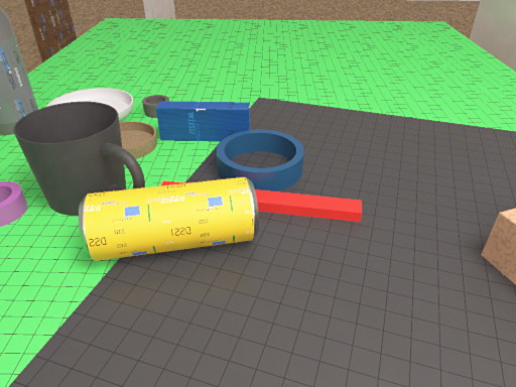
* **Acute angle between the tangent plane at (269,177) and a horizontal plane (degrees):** 89
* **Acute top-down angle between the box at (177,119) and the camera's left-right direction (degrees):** 1
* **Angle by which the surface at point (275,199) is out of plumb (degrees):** 88
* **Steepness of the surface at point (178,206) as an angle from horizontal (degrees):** 34
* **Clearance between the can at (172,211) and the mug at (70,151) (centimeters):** 0.7
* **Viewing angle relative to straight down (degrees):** 55
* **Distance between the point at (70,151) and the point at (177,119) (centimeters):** 16.5
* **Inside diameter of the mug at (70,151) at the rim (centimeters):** 8.4
